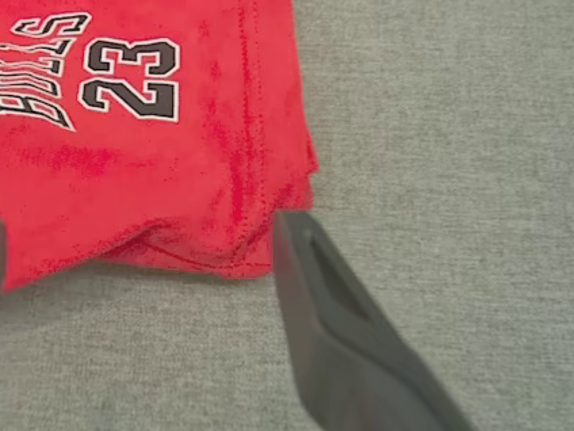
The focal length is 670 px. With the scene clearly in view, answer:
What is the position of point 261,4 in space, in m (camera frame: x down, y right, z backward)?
(-0.072, -0.008, -0.229)

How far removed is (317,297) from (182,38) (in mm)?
154

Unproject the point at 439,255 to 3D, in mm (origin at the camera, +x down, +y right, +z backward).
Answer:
(12, 44, -219)

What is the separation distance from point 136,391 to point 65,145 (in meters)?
0.074

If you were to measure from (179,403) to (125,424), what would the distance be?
17 mm

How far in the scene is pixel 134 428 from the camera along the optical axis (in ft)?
0.613

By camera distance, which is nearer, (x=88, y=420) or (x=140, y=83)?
(x=88, y=420)

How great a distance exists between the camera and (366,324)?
3.53 inches

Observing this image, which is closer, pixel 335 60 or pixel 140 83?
pixel 140 83

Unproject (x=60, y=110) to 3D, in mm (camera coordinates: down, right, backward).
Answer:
(-32, -68, -195)

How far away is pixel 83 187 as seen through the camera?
0.604 feet

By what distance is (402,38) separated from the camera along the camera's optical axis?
0.815ft

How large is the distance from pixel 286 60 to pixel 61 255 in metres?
0.098

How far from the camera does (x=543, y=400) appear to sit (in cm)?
20.9

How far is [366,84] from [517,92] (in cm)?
4.9

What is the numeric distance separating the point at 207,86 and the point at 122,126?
0.033 m

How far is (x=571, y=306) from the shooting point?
220 millimetres

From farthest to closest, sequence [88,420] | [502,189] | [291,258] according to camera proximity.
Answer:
[502,189], [88,420], [291,258]

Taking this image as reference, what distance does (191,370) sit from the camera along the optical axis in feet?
0.638

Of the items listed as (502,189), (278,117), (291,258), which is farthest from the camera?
(502,189)

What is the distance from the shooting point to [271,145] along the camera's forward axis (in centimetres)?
20.2

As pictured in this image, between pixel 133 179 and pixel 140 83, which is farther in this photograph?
pixel 140 83

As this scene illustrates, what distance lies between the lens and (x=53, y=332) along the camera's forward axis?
191mm
